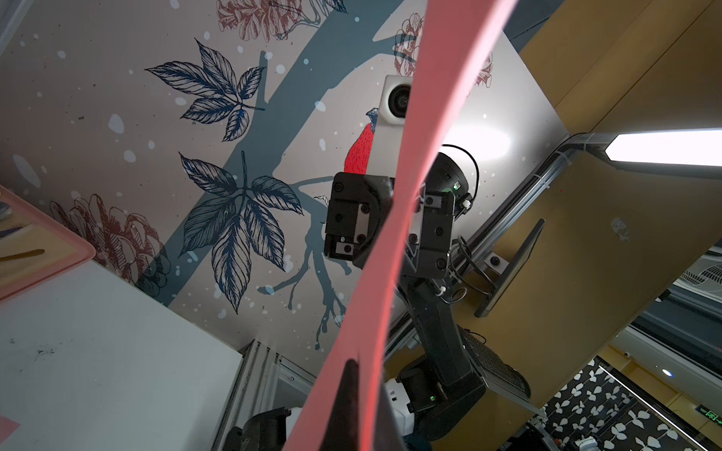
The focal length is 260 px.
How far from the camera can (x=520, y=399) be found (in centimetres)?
63.0

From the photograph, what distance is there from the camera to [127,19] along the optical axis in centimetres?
47.4

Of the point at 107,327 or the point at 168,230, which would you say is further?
the point at 168,230

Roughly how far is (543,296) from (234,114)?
1023mm

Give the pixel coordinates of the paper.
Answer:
(413, 156)

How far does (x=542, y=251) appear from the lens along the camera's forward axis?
2.680 ft

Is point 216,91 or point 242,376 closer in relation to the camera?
point 216,91

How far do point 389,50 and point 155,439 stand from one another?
0.78 m

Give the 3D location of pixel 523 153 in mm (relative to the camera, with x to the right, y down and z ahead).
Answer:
(415, -173, 662)

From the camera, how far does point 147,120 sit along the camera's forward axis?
522mm

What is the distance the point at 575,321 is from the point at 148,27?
4.544ft

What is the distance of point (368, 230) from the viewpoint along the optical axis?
19.8 cm

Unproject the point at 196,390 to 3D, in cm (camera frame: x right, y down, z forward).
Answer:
(-31.2, 29.2, 49.0)

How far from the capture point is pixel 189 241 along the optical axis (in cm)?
60.0

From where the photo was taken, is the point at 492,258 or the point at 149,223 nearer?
the point at 149,223

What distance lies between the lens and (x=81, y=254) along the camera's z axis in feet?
1.66

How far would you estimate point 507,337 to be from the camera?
88.3 cm

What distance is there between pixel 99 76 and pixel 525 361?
4.483 feet
